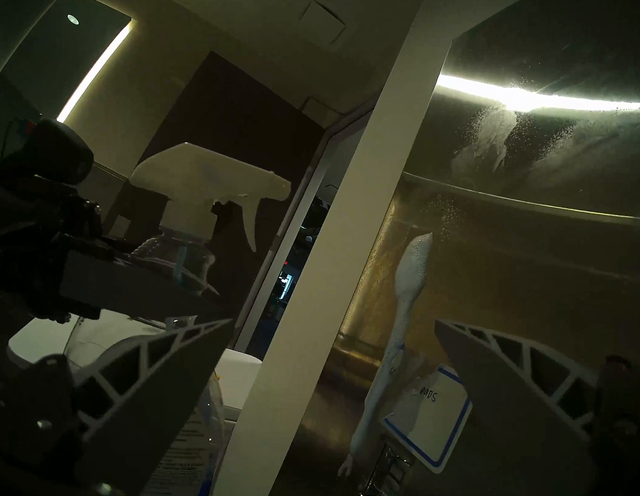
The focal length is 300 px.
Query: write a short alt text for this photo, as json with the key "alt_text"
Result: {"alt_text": "dim, tilted view past two gripper fingers of a spray bottle and a shiny metal surface with white smears"}
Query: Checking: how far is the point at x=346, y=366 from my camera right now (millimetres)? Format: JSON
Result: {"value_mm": 268}
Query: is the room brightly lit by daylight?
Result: no, it's quite dark
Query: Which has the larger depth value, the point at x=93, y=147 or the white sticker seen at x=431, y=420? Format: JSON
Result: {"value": "point at x=93, y=147"}
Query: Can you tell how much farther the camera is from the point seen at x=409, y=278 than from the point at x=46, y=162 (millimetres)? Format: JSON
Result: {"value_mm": 94}
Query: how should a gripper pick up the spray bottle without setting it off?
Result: hold the body, avoid the trigger
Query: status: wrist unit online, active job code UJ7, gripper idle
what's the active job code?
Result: UJ7
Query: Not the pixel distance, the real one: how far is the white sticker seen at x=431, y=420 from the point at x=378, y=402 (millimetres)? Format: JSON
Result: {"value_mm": 51}
